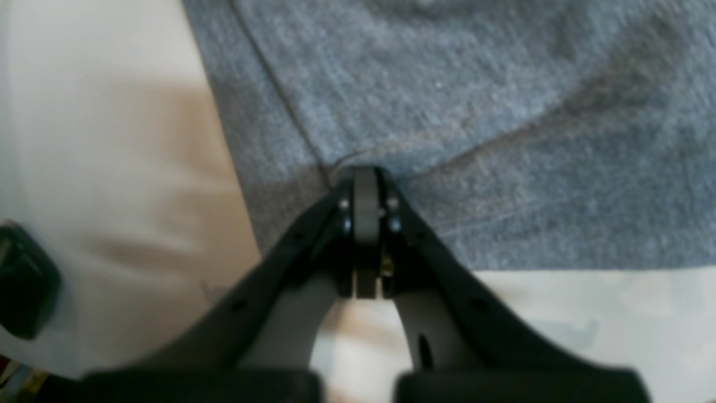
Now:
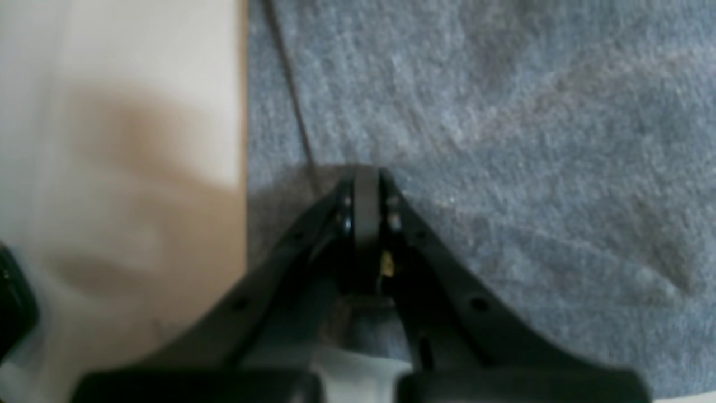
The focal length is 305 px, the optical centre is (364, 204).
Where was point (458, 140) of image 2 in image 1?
moved
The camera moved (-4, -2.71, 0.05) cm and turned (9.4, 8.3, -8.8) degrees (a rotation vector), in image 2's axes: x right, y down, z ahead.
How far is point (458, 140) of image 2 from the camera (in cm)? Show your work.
Same point in image 1: it moved, so can't triangulate
Depth: about 12.4 cm
